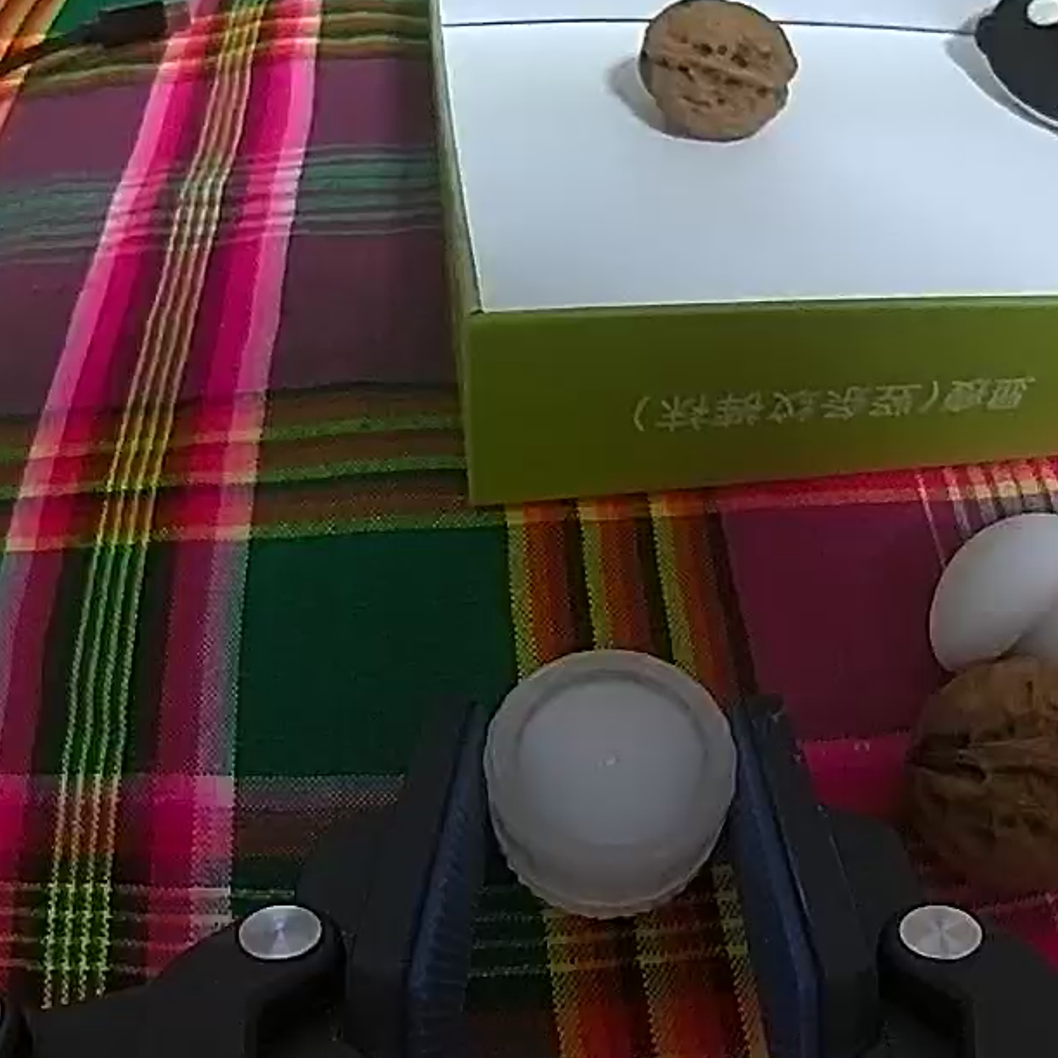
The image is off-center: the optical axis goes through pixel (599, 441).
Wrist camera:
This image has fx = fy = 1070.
Suppose the camera sits at the origin with axes x right, y down, z forward. Where, in inches, is the walnut?
[0.8, -3.0, 7.7]
In inches, what is the displacement from the camera's optical center to the small round white ball? Use the axes x right, y down, z forward.
[0.0, 1.3, 4.3]
